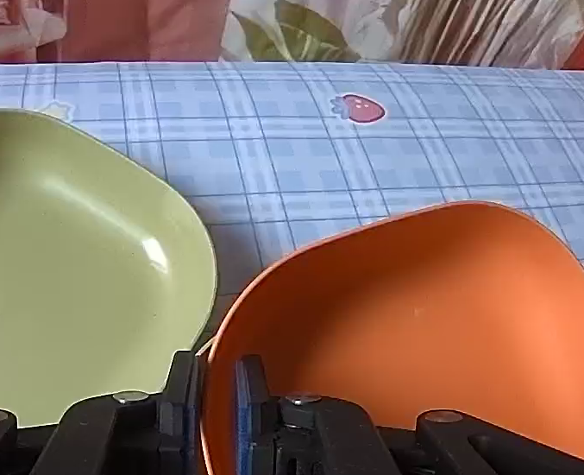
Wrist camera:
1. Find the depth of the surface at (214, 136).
11.8 inches
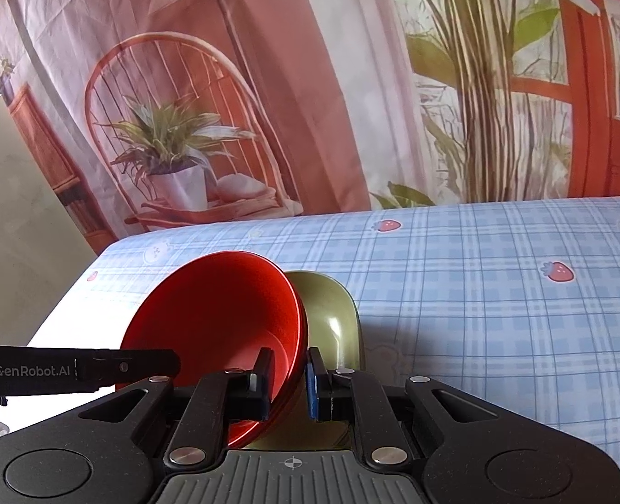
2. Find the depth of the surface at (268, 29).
14.3 inches
